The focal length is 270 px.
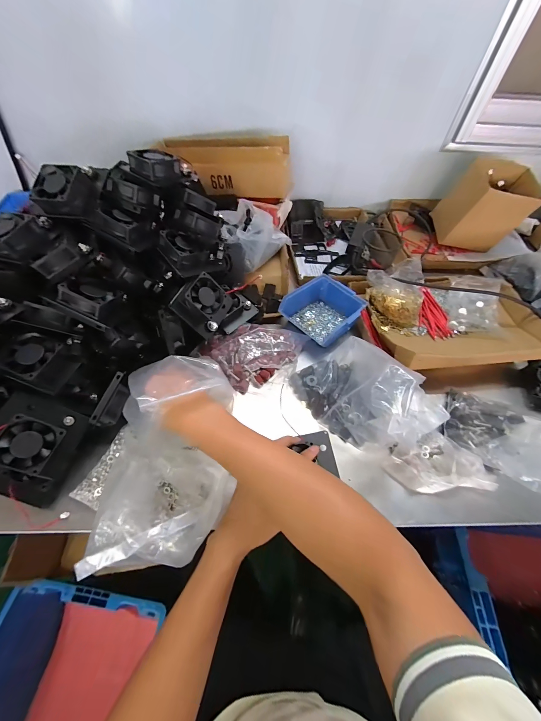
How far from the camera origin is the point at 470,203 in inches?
24.76

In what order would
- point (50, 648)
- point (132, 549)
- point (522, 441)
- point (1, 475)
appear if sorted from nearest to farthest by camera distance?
point (132, 549) < point (1, 475) < point (522, 441) < point (50, 648)

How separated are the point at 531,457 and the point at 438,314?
295mm

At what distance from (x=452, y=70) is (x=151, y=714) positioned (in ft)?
3.751

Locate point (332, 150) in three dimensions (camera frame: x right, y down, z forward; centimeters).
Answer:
(16.9, -57.0, 73.4)

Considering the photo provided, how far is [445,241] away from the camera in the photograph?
70.8 cm

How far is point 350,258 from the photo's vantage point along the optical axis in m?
0.679

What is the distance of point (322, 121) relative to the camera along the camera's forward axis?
0.704m

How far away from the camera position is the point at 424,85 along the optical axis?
61.4 cm

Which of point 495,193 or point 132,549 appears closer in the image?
point 132,549

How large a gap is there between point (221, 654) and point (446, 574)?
48.3 centimetres

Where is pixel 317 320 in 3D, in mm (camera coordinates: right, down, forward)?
(102, -85, 585)

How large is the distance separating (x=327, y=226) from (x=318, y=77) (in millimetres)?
330

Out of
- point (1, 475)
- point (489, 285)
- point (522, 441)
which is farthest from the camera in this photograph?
point (489, 285)

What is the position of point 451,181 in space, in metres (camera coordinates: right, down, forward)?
(0.518, -0.512, 0.775)

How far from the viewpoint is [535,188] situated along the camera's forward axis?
0.671m

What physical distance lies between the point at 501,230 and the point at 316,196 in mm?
478

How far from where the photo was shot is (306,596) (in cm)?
85.4

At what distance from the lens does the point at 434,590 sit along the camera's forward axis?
0.219 m

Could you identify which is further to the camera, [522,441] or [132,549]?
[522,441]

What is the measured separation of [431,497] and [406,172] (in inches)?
31.42

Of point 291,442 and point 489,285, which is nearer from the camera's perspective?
point 291,442

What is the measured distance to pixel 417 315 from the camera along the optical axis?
1.874ft
